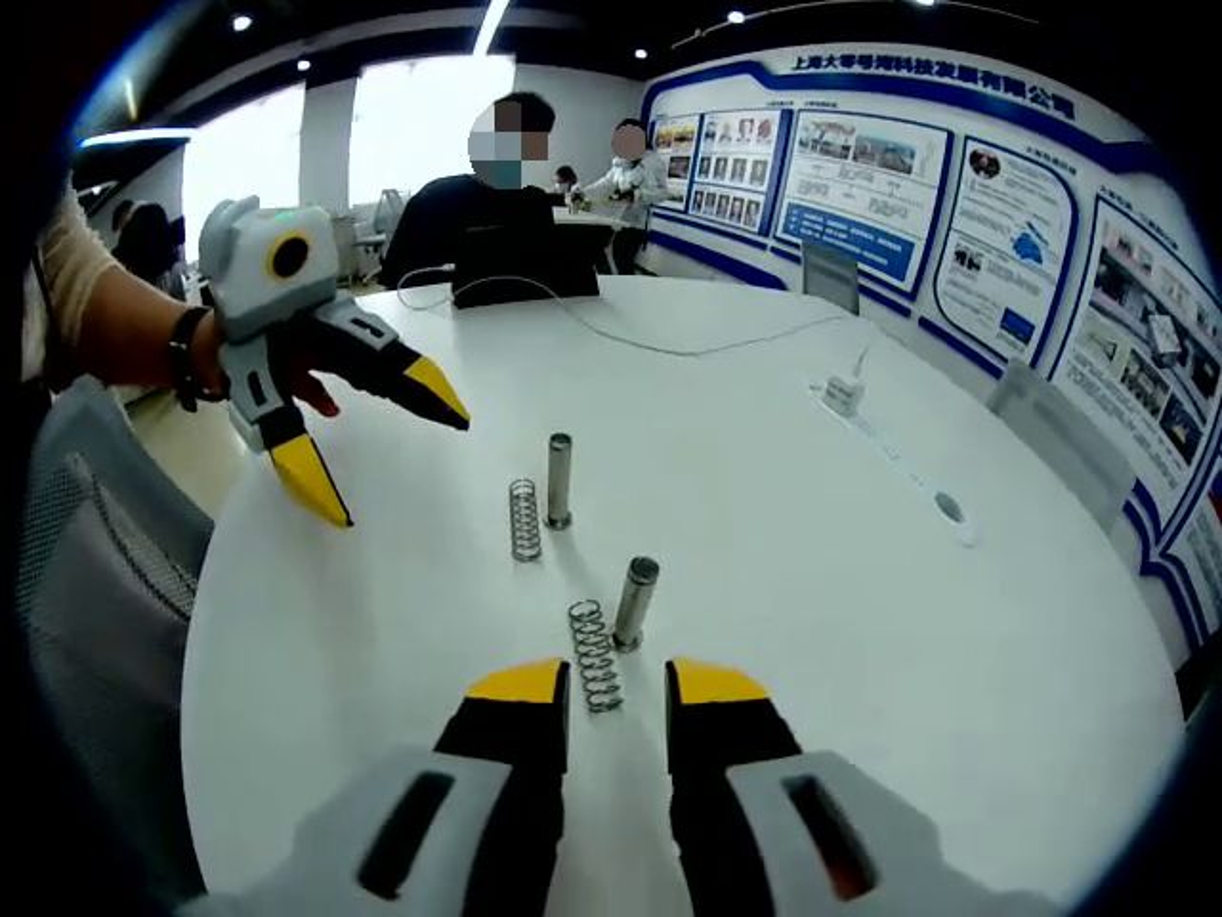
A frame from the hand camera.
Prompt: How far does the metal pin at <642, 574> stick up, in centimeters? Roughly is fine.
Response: I'd say 6 cm.

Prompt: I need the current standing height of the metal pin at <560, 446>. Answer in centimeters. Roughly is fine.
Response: Its top is 6 cm up.

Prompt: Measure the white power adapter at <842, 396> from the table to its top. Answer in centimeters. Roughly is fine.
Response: I'd say 4 cm.

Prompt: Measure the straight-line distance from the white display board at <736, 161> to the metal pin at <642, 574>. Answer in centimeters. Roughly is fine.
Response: 347 cm

